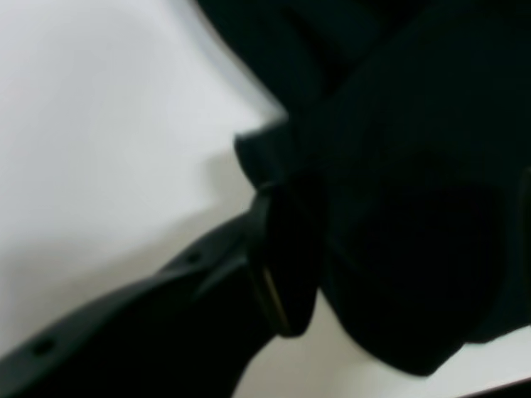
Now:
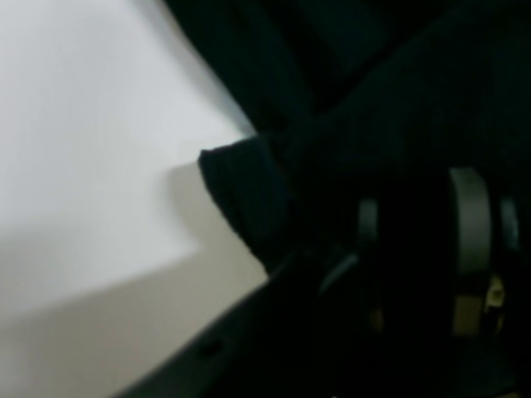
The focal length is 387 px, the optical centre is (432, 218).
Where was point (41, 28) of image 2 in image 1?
[194, 130]
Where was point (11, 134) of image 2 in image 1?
[168, 199]
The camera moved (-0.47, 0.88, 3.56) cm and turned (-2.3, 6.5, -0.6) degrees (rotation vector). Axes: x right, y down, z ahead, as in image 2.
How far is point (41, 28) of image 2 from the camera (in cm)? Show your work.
Match in image 1: (194, 130)
Lens distortion: too large to triangulate
Depth by eye ≈ 9.7 cm
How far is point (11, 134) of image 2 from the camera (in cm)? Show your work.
Match in image 1: (168, 199)
Lens distortion: too large to triangulate
Depth by eye ≈ 10.8 cm
